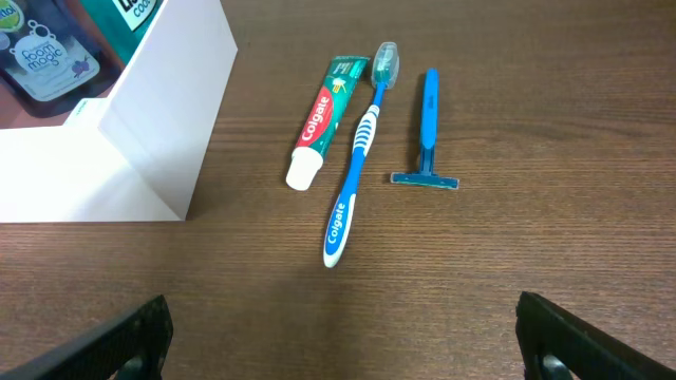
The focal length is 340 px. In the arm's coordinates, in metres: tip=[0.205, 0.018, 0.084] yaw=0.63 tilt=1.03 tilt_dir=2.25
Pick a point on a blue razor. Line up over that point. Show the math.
Blue razor: pixel (424, 178)
Spot straight below the gripper: (352, 363)
Error right in the picture ~ 0.050 m
Error up in the picture ~ 0.107 m
Picture right, in the arm's axes = (cos(yaw), sin(yaw)) = (cos(0.63), sin(0.63)) = (0.808, 0.589)
Picture up, in the arm's axes = (-sin(yaw), cos(yaw)) = (-0.589, 0.808)
Move = error right * picture right + error up * picture up = 0.050 * (0.808, 0.589) + 0.107 * (-0.589, 0.808) = (-0.023, 0.116) m
New position = tip + move = (0.205, 0.018) + (-0.023, 0.116) = (0.182, 0.134) m
Length of the move = sqrt((-0.023)**2 + 0.116**2) = 0.118 m
Lined up already (within 0.02 m)? 0.118 >= 0.02, so no
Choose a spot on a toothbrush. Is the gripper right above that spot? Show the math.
Toothbrush: pixel (386, 62)
Spot straight below the gripper: (352, 363)
Error right in the picture ~ 0.032 m
Error up in the picture ~ 0.210 m
Picture right, in the arm's axes = (cos(yaw), sin(yaw)) = (cos(0.63), sin(0.63)) = (0.808, 0.589)
Picture up, in the arm's axes = (-sin(yaw), cos(yaw)) = (-0.589, 0.808)
Move = error right * picture right + error up * picture up = 0.032 * (0.808, 0.589) + 0.210 * (-0.589, 0.808) = (-0.098, 0.189) m
New position = tip + move = (0.205, 0.018) + (-0.098, 0.189) = (0.107, 0.207) m
Length of the move = sqrt((-0.098)**2 + 0.189**2) = 0.213 m
Lined up (within 0.02 m)? 0.213 >= 0.02, so no
